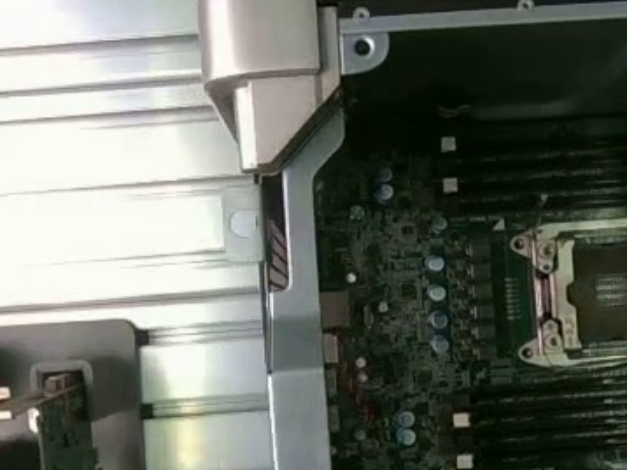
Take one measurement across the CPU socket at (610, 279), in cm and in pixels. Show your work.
Physical span ≈ 7.3 cm
Edges: (606, 220), (617, 362)
Span in the image = √((617 − 606)² + (362 − 220)²) = 142 px
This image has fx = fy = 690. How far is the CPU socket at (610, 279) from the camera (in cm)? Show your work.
Distance from the camera = focal length × physical span / span in the image = 690 × 7.3 / 142 = 35.5 cm
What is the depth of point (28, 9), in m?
0.373
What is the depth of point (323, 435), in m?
0.204
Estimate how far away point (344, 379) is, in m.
0.348
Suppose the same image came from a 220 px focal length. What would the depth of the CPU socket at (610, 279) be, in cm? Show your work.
Distance from the camera = focal length × physical span / span in the image = 220 × 7.3 / 142 = 11.3 cm
